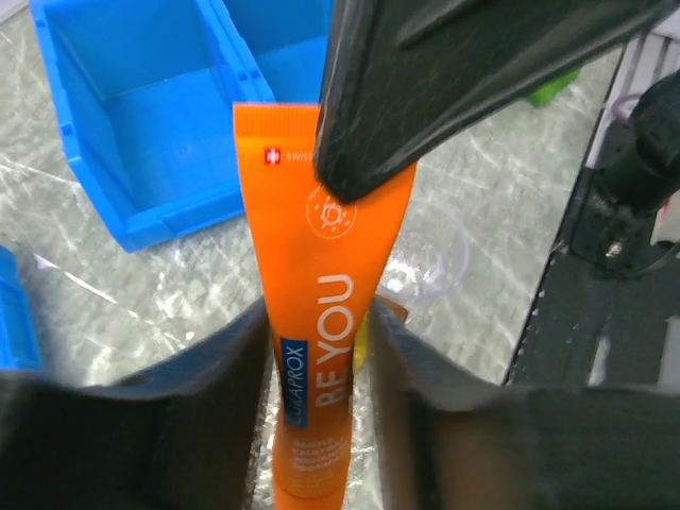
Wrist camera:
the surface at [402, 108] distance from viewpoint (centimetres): 8.6
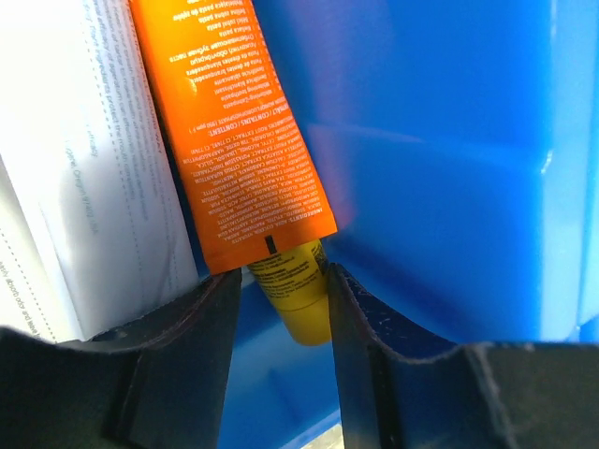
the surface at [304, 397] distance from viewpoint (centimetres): 13.8
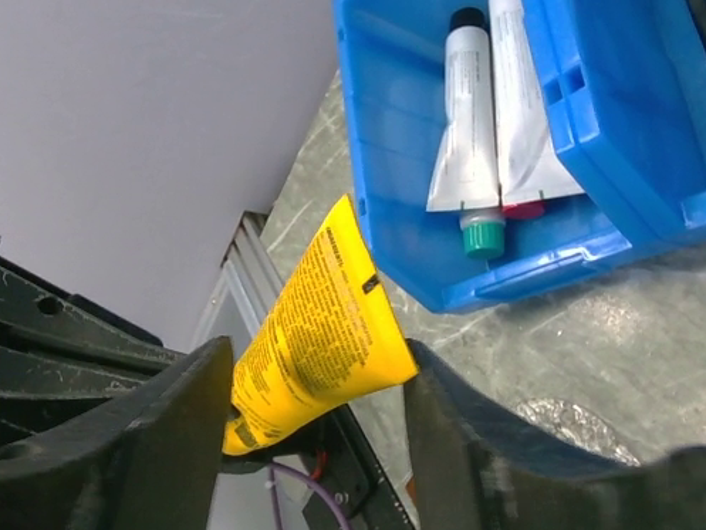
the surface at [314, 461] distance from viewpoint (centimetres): 54.4
